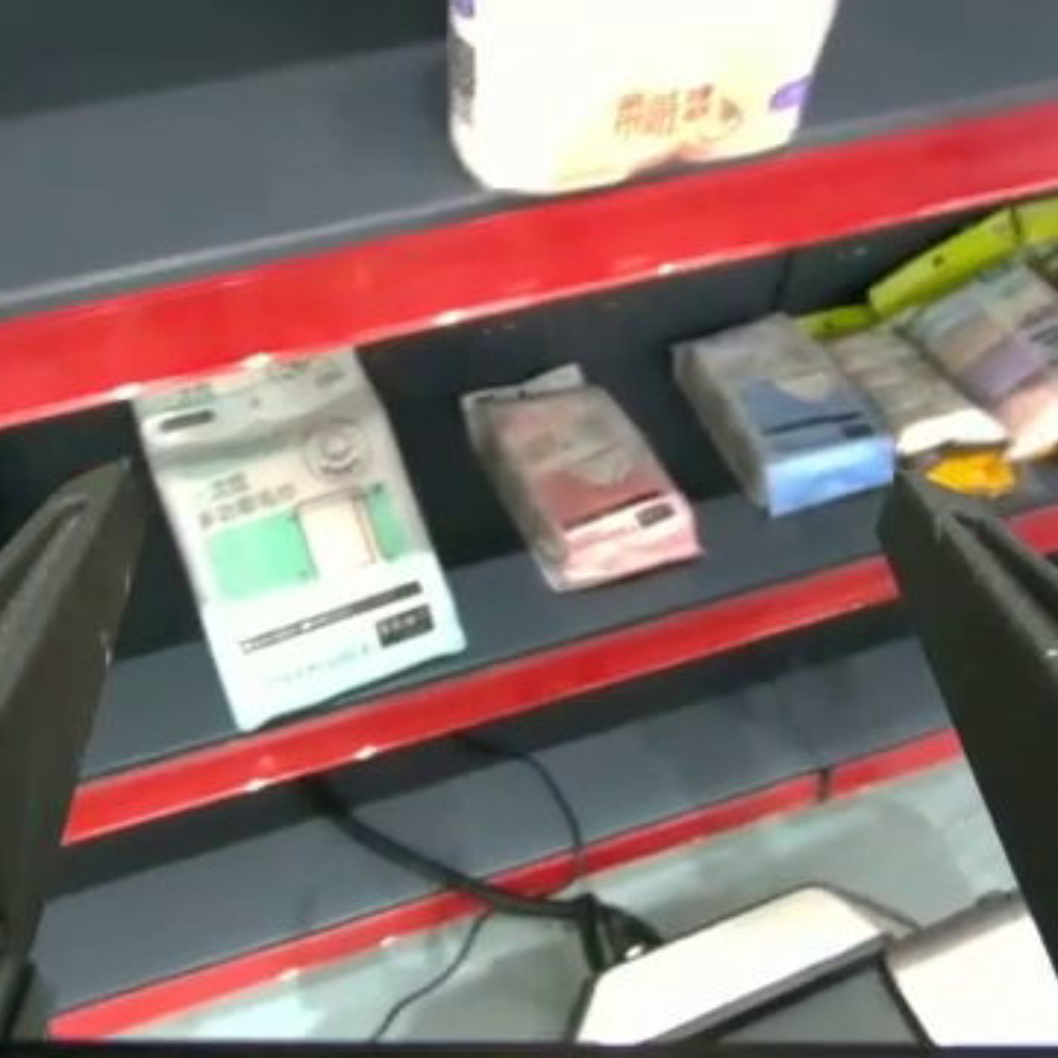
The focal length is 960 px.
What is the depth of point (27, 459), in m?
0.78
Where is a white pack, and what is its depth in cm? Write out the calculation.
Position in the image: (618, 86)
Endpoints: (454, 96), (806, 96)
Apparent span = 806 − 454 = 352 px
Physical span ≈ 14.2 cm
Depth = focal length × physical span ÷ apparent span = 960 × 14.2 ÷ 352 = 38.7 cm
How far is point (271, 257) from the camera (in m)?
0.38
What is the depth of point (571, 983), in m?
1.04
